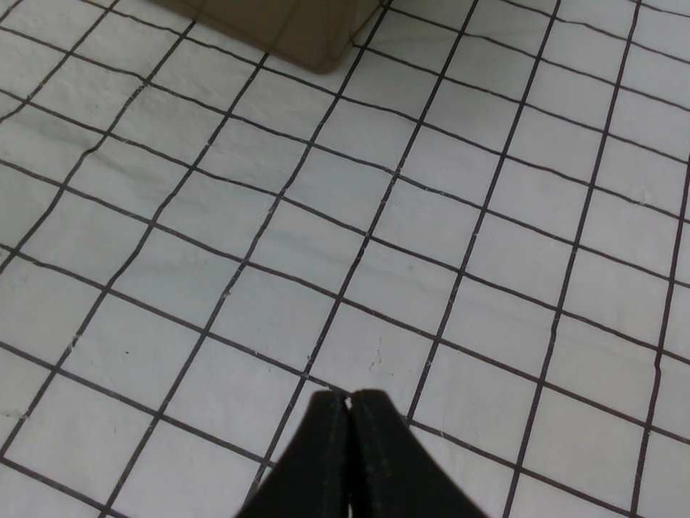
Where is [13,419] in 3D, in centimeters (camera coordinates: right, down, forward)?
(-13.2, 6.4, 25.7)

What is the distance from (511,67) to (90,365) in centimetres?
28.4

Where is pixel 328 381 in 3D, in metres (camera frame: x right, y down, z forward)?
(-0.007, 0.053, 0.280)

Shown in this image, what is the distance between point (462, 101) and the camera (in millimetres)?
372

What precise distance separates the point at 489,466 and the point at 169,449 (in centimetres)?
13.0

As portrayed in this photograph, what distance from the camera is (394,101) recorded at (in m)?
0.37

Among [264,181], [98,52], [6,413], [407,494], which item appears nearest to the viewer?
[407,494]

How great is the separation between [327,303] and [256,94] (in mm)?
131

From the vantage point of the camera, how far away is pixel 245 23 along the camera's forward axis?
0.36 meters

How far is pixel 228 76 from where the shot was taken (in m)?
0.36

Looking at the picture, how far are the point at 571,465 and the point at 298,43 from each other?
0.25 meters

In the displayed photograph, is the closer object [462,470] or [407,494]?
[407,494]

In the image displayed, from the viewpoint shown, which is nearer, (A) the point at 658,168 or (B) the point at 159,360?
(B) the point at 159,360

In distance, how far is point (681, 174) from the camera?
1.185ft

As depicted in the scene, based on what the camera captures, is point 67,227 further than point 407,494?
Yes

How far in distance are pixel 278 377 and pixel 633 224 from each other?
20.0cm

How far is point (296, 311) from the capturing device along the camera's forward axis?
0.29 m

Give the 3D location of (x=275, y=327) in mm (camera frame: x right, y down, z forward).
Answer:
(-31, 31, 290)

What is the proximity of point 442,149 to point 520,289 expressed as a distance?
0.291 ft

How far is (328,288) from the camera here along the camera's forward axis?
302 mm

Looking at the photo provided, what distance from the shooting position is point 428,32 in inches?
15.60

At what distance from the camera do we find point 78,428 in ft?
0.85

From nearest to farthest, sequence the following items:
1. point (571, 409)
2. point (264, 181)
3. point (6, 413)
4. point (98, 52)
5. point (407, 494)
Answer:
point (407, 494) → point (6, 413) → point (571, 409) → point (264, 181) → point (98, 52)
